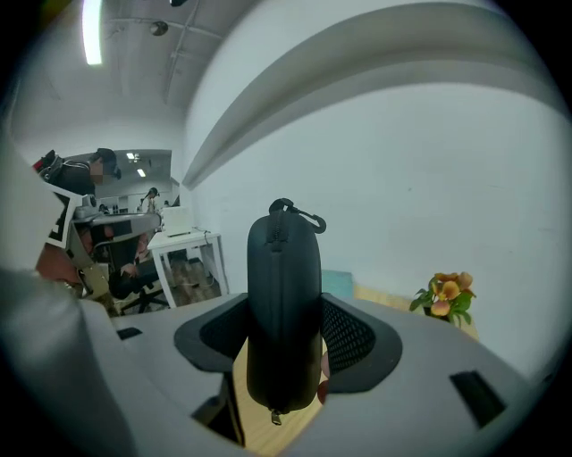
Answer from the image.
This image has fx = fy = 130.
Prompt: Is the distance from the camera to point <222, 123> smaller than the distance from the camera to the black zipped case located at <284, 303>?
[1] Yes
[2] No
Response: [2] No

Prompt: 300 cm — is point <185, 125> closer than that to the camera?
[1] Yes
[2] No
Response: [1] Yes

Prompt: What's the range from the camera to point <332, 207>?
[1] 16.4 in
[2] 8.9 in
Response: [1] 16.4 in

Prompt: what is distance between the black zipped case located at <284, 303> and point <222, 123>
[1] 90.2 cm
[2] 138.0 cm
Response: [1] 90.2 cm

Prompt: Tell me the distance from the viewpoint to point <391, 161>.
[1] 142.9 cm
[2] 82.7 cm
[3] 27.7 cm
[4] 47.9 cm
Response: [3] 27.7 cm

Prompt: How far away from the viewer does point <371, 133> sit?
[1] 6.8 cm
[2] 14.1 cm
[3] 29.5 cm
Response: [3] 29.5 cm

